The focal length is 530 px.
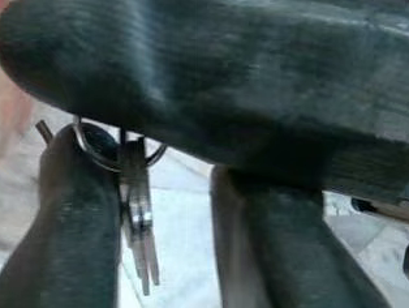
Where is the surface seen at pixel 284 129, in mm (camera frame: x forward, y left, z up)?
(78, -11, 4)

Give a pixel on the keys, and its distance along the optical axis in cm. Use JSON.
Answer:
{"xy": [137, 209], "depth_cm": 8.8}

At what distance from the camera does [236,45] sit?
7.6 cm

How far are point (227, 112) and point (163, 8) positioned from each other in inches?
0.71

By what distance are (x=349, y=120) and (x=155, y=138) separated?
2.9 cm

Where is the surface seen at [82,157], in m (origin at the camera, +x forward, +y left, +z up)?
(0.089, 0.021, -0.001)

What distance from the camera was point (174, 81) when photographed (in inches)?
3.00

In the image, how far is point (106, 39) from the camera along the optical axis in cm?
7.4

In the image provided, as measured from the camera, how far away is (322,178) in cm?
8.4

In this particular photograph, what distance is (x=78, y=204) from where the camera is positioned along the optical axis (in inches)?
3.10

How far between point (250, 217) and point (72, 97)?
0.107ft

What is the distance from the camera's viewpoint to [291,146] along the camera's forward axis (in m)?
0.080

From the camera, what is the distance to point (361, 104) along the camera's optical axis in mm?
79

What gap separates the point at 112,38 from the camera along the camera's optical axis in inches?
2.92

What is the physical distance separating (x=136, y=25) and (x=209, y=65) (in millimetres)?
12
